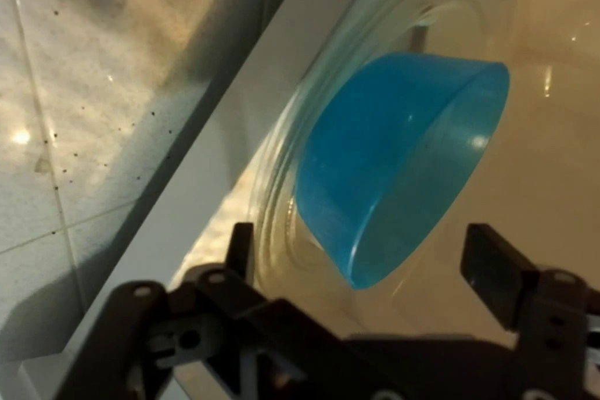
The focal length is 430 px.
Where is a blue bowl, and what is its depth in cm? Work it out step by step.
Position in the image: (369, 144)
Edges: (321, 245), (461, 59)
Size in the image = sqrt((461 - 321)^2 + (245 - 59)^2) = 233 px
True size: about 9.5 cm
Depth = focal length * true size / size in the image = 430 * 9.5 / 233 = 17.5 cm
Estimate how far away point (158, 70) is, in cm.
18.0
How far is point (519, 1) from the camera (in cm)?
27.8
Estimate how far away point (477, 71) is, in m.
0.156
